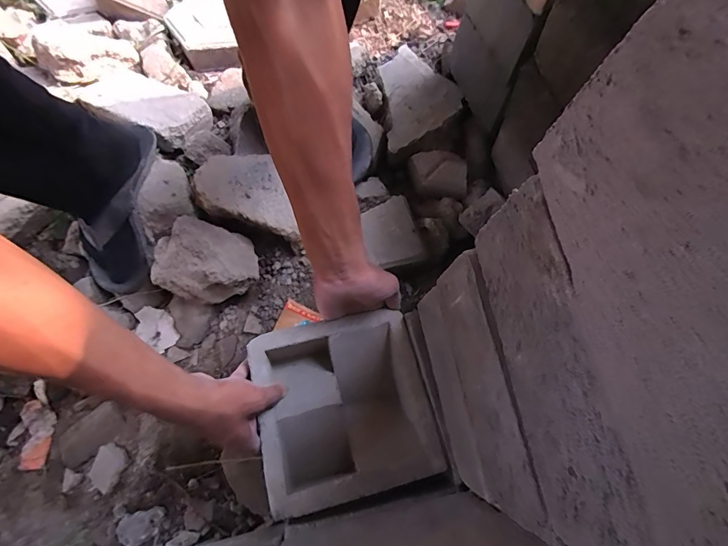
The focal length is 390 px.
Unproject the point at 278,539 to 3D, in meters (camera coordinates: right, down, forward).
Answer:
(-0.090, 0.283, 0.419)

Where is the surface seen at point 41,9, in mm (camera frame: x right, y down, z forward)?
(-686, -562, 848)

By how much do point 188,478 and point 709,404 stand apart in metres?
0.559

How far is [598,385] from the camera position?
17.5 centimetres

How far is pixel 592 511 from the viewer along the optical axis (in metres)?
0.197

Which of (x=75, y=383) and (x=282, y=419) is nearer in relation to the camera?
(x=75, y=383)

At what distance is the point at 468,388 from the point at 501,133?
0.435 meters

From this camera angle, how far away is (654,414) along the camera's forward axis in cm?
14.4

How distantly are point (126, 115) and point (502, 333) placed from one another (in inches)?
28.56

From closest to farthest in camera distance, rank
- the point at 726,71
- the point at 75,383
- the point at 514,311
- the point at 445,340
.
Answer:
the point at 726,71
the point at 514,311
the point at 75,383
the point at 445,340

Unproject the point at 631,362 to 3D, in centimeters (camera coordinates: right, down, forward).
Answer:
(10.3, 3.5, 15.1)

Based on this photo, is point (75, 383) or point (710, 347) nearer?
point (710, 347)

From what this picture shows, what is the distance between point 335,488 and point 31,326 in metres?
0.316

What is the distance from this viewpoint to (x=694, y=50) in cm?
10.8

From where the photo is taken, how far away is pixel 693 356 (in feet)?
0.408

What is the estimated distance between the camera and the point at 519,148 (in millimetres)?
572

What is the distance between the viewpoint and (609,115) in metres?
0.142

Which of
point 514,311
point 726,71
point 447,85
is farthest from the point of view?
point 447,85

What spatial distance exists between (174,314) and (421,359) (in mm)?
381

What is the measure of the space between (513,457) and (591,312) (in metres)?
0.155

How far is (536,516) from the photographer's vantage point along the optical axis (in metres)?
0.259

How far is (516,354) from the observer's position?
9.92 inches

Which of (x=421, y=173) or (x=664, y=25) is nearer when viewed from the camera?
(x=664, y=25)
